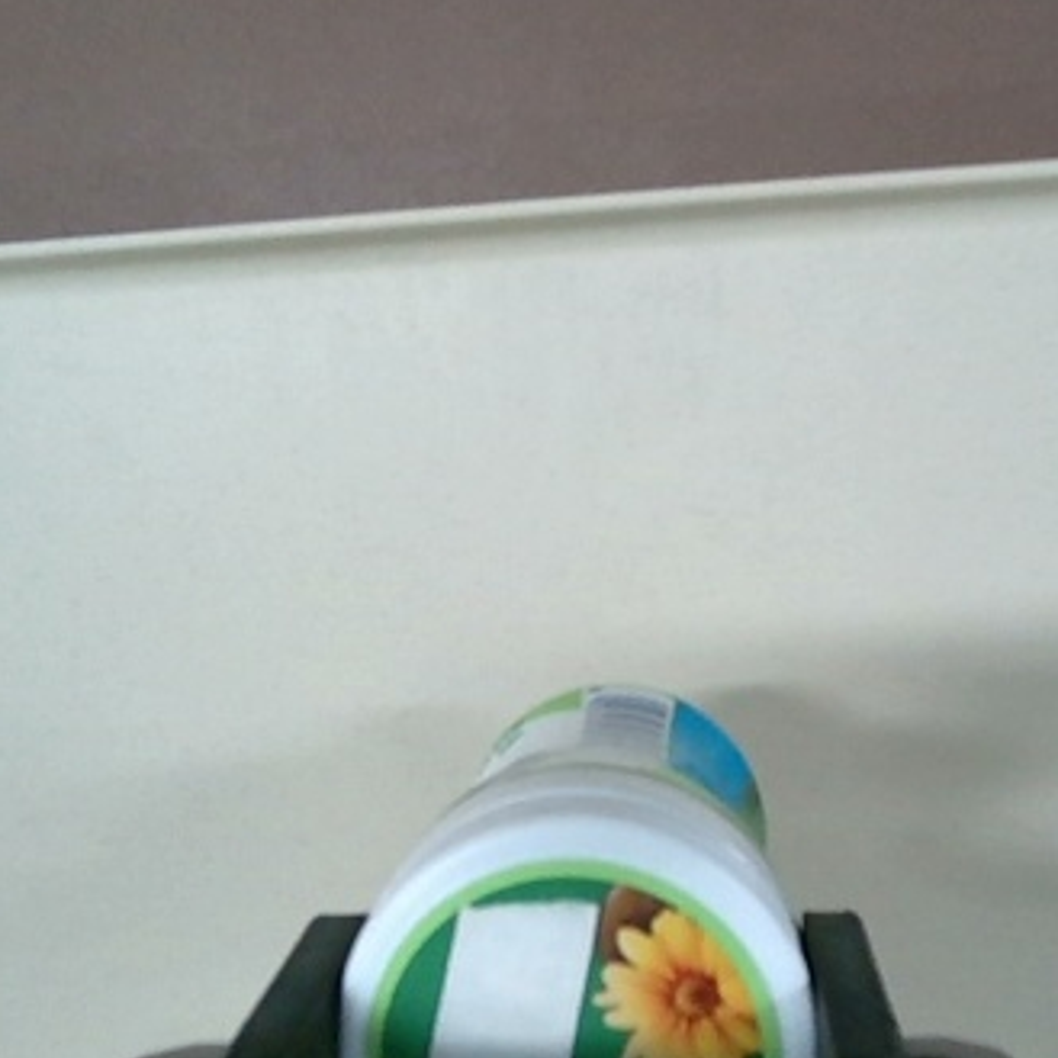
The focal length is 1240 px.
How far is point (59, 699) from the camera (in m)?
0.291
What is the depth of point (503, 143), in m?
0.277
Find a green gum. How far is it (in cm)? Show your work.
Location: (580, 1049)
Edges: (342, 1054), (792, 930)
Size in the image = √((792 − 342)² + (1054 − 930)²) = 467 px
Real size ≈ 5.0 cm
Depth = focal length × real size / size in the image = 1240 × 5.0 / 467 = 13.3 cm
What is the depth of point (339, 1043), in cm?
13.1
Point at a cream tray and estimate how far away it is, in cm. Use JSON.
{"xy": [107, 532], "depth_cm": 28.8}
